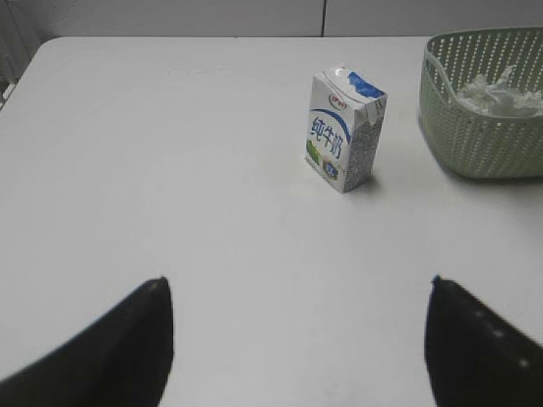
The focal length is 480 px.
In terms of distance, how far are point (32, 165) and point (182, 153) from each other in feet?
0.493

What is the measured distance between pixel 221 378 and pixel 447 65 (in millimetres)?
403

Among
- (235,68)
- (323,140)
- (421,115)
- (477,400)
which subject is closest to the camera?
(477,400)

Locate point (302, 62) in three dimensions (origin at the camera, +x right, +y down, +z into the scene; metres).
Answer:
(0.042, -0.192, 0.650)

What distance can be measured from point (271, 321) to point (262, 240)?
0.081m

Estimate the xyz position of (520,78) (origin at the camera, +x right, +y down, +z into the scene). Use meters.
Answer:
(0.286, -0.144, 0.545)

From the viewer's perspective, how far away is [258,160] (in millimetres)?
506

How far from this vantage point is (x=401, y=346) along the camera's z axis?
358 millimetres

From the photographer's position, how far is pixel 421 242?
1.391 ft

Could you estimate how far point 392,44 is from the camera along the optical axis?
0.693m

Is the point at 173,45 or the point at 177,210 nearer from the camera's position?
the point at 177,210

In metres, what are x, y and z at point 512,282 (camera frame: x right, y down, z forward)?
(0.196, 0.064, 0.393)

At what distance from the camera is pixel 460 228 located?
0.435 m

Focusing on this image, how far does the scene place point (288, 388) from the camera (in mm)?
341

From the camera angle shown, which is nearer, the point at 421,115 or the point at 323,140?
the point at 323,140

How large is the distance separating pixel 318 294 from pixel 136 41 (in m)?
0.489

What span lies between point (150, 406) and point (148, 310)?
2.1 centimetres

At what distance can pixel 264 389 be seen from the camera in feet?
1.121

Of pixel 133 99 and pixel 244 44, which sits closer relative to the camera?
pixel 133 99

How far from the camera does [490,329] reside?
9.2cm

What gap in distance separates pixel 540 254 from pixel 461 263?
0.070 meters

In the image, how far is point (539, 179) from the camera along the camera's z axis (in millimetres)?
474

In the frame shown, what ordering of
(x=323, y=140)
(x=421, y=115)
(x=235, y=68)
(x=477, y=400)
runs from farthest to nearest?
(x=235, y=68) > (x=421, y=115) > (x=323, y=140) > (x=477, y=400)
